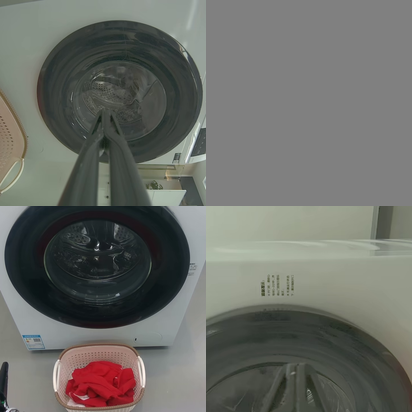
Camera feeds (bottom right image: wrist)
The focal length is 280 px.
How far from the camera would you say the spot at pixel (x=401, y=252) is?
About 47.6 centimeters
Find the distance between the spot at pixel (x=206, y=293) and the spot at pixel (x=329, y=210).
About 74.1 centimeters
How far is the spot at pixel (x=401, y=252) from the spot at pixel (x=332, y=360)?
About 20.8 centimeters
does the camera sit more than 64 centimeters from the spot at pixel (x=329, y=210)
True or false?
True
